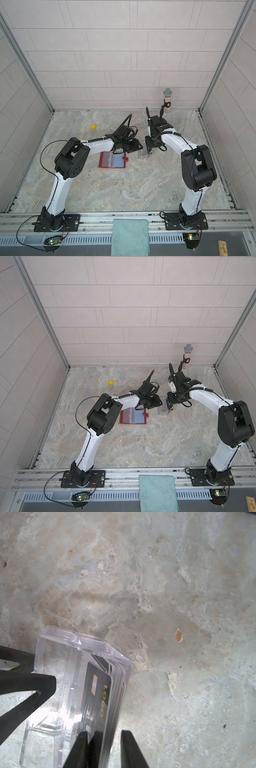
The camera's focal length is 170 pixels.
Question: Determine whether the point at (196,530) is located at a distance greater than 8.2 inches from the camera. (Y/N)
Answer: N

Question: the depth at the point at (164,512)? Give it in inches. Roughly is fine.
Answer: That's 6 inches.

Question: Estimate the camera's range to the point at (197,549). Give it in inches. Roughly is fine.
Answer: Approximately 6 inches.

